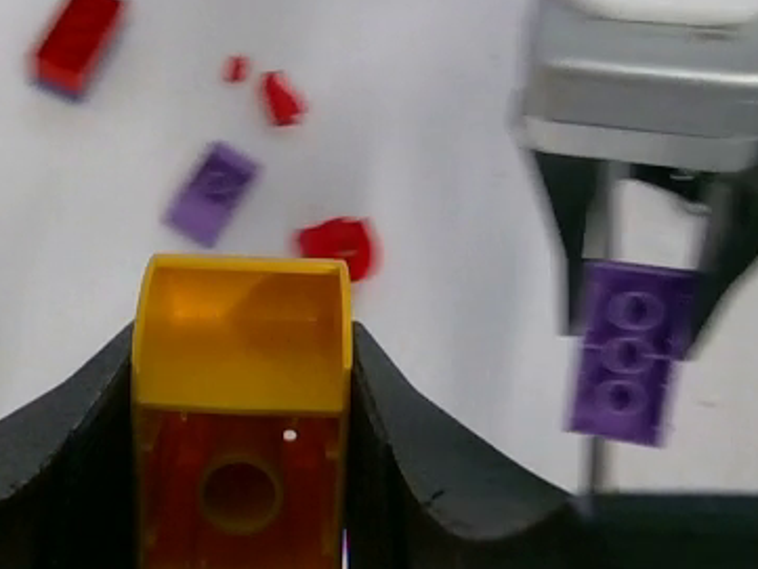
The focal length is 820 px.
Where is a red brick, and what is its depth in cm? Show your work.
Position in the image: (78, 38)
Endpoints: (49, 25), (103, 53)
Apparent size = √((103 − 49)² + (53 − 25)²) = 61 px
True size ≈ 3.5 cm
Depth = focal length × true size ÷ apparent size = 820 × 3.5 ÷ 61 = 47.0 cm
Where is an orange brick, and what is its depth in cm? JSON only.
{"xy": [242, 465], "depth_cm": 12.4}
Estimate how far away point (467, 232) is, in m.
0.53
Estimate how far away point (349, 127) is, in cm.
53.7
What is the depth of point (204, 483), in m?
0.12
